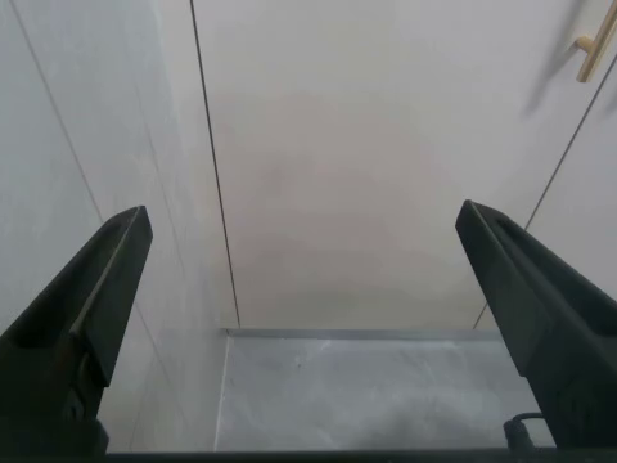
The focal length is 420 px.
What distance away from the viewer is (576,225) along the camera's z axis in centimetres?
58.5

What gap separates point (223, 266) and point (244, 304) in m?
0.095

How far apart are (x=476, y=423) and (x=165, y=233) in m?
0.649

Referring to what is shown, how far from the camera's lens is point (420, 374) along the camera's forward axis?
31.51 inches

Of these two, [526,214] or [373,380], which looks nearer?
[526,214]

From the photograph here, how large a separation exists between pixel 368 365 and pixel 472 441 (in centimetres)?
20.9

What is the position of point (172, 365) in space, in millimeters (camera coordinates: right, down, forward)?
(-139, 138, 417)

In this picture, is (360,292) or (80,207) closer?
(80,207)

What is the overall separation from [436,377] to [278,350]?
0.302m

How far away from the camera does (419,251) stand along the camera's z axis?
0.604m

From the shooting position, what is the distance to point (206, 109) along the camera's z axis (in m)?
0.437

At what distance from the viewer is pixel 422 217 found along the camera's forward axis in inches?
22.02

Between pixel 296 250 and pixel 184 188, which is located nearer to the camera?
pixel 184 188

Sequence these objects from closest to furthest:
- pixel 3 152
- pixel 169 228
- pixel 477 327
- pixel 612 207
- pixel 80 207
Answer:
pixel 3 152
pixel 80 207
pixel 169 228
pixel 612 207
pixel 477 327

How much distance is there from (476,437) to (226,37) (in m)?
0.724

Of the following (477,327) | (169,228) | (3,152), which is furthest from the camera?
(477,327)

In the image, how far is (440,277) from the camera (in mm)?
645

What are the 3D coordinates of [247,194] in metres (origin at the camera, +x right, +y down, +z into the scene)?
(-0.076, -0.045, 0.517)

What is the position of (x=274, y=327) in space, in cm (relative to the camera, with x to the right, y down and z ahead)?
(-6.0, 16.6, 72.1)

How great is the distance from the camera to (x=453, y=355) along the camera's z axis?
83.4 centimetres

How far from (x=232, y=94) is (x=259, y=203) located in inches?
5.76

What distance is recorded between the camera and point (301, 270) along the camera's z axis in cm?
62.0

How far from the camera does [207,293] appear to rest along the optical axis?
596 mm
